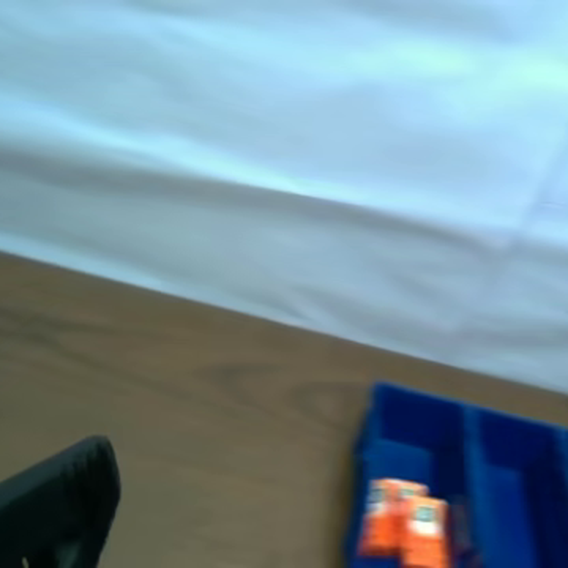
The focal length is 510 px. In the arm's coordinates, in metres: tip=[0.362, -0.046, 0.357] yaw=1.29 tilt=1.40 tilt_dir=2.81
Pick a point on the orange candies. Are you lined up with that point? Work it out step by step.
Orange candies: pixel (401, 523)
Spot straight below the gripper: below the image
Offset right in the image ≈ 0.132 m
Offset up in the image ≈ 0.178 m
Image right, in the arm's axes = (cos(yaw), sin(yaw)) = (cos(1.29), sin(1.29)) = (0.277, 0.961)
Image up, in the arm's axes = (-sin(yaw), cos(yaw)) = (-0.961, 0.277)
Move = offset right · image right + offset up · image up = 0.132 · (0.277, 0.961) + 0.178 · (-0.961, 0.277) = (-0.134, 0.176) m
New position = tip + move = (0.362, -0.046) + (-0.134, 0.176) = (0.228, 0.130) m
Distance to move = √((-0.134)² + 0.176²) = 0.221 m
Lined up (within 0.02 m)? 0.221 ≥ 0.02, so no
